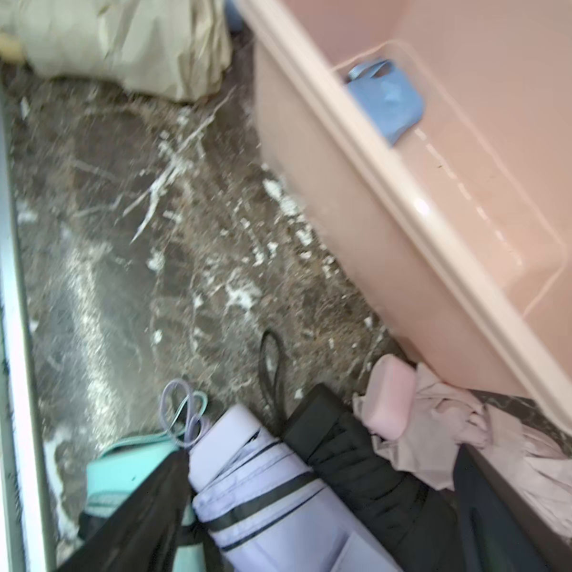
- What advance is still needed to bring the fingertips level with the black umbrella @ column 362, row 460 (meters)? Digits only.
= 0.084
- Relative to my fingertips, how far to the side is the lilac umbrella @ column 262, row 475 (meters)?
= left 0.032
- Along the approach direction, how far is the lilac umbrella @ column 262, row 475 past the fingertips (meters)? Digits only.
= 0.067
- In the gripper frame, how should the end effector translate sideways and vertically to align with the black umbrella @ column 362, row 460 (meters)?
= right 0.033 / down 0.108
